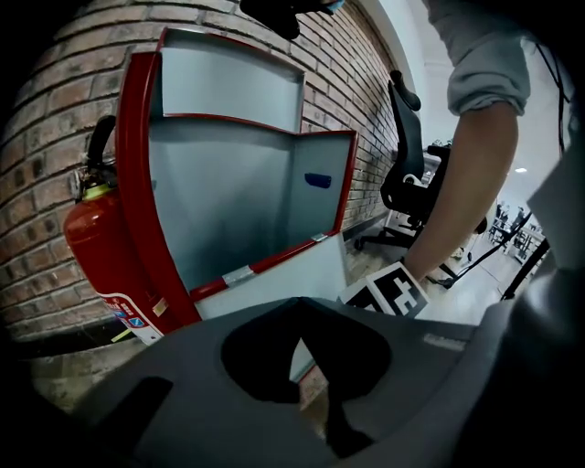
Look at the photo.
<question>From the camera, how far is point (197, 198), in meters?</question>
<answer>~0.24 m</answer>
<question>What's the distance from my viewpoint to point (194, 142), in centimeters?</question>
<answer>~19 cm</answer>
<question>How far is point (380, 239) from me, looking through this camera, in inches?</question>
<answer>~30 in</answer>
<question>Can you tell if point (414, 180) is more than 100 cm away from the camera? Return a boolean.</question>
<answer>false</answer>
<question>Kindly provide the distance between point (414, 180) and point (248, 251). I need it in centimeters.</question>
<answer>~88 cm</answer>
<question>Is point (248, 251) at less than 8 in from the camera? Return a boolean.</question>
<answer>false</answer>
